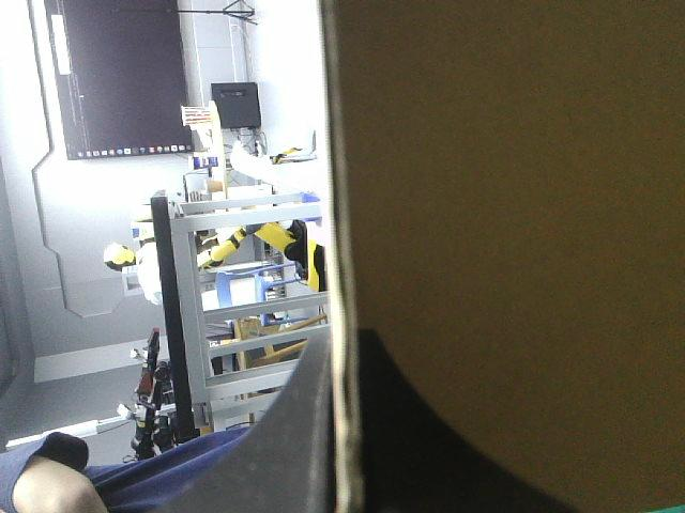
Operator: Of the surface at x=343, y=404 and the surface at x=37, y=261, which sits deeper in the scene?
Robot: the surface at x=37, y=261
Operator: Estimate how far the surface at x=343, y=404 lies from the surface at x=37, y=261 in the physical scene. A rough figure will do.
Robot: 678 centimeters
Operator: At what distance from the camera does the surface at x=186, y=316 appear? A rough figure will do.
Robot: 173 centimeters
